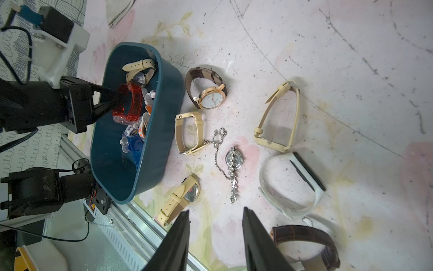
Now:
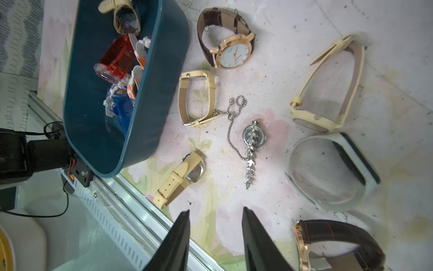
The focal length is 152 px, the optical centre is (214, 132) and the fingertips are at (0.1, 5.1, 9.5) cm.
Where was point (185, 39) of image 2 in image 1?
[181, 88]
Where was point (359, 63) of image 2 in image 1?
[297, 100]
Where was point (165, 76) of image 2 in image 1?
[167, 117]
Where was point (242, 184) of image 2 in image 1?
[229, 201]
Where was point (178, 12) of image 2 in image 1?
[174, 70]
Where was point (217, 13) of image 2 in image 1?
[199, 71]
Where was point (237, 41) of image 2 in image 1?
[212, 91]
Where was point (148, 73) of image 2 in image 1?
[154, 116]
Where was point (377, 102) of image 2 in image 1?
[318, 126]
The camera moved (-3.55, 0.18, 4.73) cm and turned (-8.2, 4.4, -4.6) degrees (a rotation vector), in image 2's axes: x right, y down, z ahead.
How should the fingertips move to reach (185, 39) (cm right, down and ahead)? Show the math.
In image 1: (181, 88)
Lens distortion: small, but non-square pixels can throw off triangulation
Depth by eye: about 19.6 cm
Right of the camera: about -3.7 cm
Down from the camera: about -11.1 cm
Offset = (right, down, depth) - fingertips = (-3.7, -11.1, 19.6) - (0.1, 5.1, 9.5) = (-3.8, -16.2, 10.1) cm
Between the fingers? no
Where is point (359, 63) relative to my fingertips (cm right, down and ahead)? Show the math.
In image 1: (297, 100)
Lens distortion: small
Corrected for the turn = (297, 100) rotated by (8.2, -4.4, 4.6) degrees = (288, 85)
Parallax in x = 288 - 359 = -71 px
Pixels from centre = 288 - 214 = 74 px
Depth = (focal length * move right - pixels from centre * move ahead) / parallax = (152 * (-3.55) - 74 * 4.73) / (-71) = (-539.6 - 350.02) / (-71) = -889.62 / (-71) = 12.5 cm
Right of the camera: about 12.0 cm
Down from the camera: about -5.3 cm
Offset = (right, down, depth) - fingertips = (12.0, -5.3, 12.5) - (0.1, 5.1, 9.5) = (11.9, -10.4, 3.0) cm
Between the fingers? no
